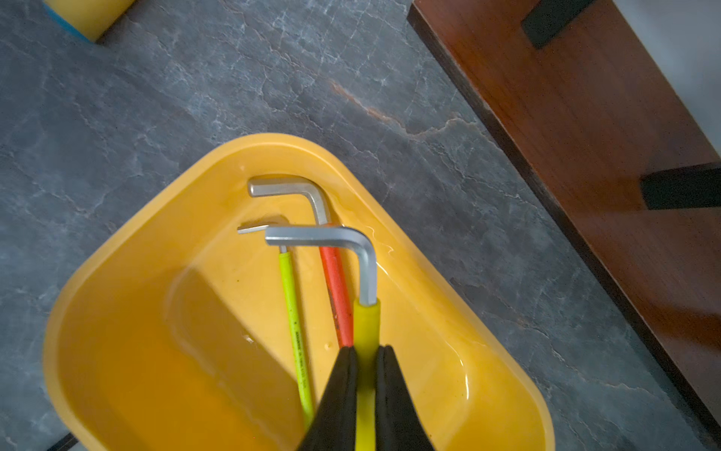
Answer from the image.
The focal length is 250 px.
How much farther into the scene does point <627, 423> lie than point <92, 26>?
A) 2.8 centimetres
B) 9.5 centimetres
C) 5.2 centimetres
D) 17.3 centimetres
C)

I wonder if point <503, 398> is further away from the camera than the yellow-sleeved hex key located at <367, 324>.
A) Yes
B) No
A)

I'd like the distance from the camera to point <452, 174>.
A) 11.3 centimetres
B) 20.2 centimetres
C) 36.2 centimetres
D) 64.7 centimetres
B)

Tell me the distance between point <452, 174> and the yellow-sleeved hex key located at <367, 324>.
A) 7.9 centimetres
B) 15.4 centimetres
B)

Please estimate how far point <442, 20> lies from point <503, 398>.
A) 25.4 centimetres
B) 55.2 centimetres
A)

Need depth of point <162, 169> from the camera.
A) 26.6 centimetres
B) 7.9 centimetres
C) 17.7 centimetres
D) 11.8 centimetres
C)

